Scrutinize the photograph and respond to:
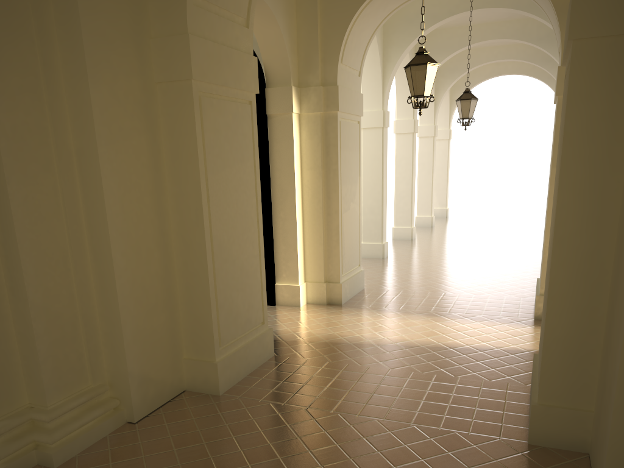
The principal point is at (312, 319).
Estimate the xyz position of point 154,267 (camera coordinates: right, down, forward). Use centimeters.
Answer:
(-176, -58, 596)

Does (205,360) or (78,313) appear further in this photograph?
(205,360)

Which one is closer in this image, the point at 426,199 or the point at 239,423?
the point at 239,423

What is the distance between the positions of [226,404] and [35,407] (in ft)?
6.58

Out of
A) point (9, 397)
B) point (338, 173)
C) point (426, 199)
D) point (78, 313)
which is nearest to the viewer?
point (9, 397)

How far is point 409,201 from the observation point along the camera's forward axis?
18.4m

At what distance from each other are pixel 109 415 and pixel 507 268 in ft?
35.2

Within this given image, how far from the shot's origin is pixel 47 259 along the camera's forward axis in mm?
5042

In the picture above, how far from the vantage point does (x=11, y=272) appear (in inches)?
192

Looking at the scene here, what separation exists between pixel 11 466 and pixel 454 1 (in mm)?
13643

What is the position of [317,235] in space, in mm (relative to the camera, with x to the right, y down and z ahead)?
(99, -1606, 10249)

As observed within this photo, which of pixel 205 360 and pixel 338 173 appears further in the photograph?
pixel 338 173

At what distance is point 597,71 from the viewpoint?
4231 millimetres

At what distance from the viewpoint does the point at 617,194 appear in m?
4.40

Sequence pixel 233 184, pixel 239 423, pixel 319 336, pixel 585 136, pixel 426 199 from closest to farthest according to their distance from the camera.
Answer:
pixel 585 136, pixel 239 423, pixel 233 184, pixel 319 336, pixel 426 199

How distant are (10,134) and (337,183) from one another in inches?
245

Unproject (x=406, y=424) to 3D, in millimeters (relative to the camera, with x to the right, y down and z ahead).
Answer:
(1001, 1120, 5676)

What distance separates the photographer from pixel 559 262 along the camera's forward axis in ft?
15.5

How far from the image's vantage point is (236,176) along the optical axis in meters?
6.56

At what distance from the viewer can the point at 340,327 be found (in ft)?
29.7

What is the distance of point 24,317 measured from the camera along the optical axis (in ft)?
16.3

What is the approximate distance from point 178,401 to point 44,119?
3305 mm

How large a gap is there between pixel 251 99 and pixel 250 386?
3.63 m
